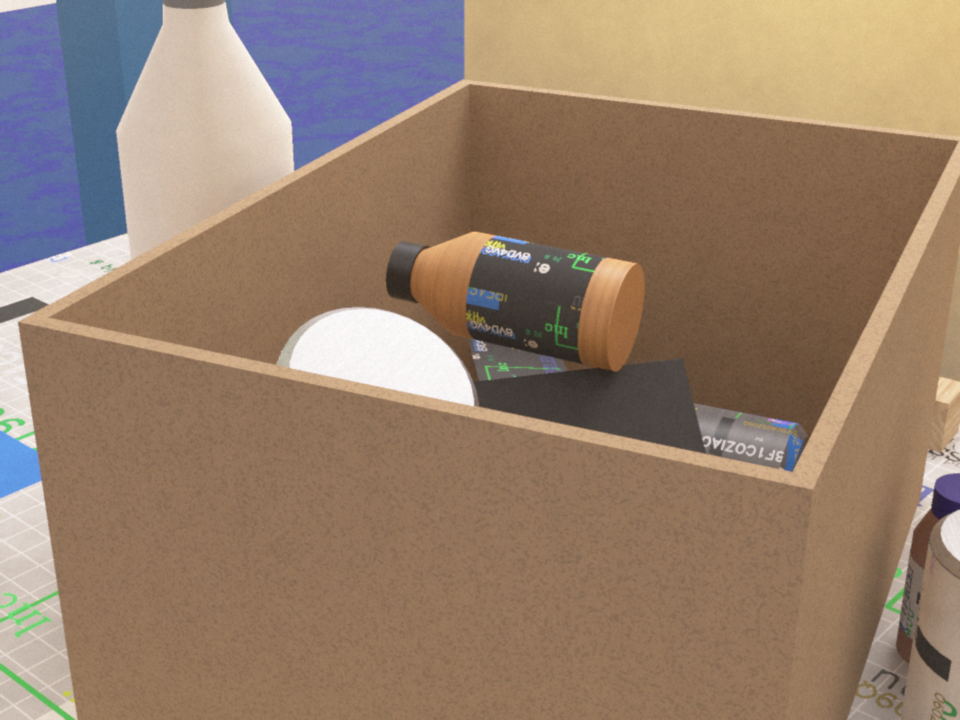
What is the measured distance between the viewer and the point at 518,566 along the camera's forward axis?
1.585 ft

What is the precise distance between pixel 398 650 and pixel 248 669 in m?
0.073

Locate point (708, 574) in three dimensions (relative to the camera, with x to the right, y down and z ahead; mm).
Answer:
(73, 68, 453)

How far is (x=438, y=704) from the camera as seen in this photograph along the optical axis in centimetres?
52.4

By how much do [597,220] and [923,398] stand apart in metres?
0.224

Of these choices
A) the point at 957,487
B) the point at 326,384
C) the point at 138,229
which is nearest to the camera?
the point at 326,384

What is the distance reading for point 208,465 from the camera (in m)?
0.525

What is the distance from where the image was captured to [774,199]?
80.6 cm

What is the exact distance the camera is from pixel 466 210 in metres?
0.887

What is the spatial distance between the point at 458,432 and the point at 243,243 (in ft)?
0.740

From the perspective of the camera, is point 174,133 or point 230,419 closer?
point 230,419

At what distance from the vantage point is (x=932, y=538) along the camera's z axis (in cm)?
61.0

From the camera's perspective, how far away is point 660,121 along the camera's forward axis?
81.6 cm

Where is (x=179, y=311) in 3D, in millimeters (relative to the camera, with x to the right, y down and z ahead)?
(-131, -21, 619)

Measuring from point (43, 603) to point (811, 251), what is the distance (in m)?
0.463

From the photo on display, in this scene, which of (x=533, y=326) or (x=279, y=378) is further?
(x=533, y=326)

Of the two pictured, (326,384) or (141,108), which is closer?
(326,384)

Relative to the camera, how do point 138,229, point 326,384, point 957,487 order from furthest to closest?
point 138,229
point 957,487
point 326,384

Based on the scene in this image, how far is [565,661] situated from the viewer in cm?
49.1

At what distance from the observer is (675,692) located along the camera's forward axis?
477 mm

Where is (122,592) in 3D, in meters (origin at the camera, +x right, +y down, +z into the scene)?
(-0.144, 0.093, 0.572)

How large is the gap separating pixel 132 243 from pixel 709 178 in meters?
0.325

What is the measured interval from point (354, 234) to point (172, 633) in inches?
10.33
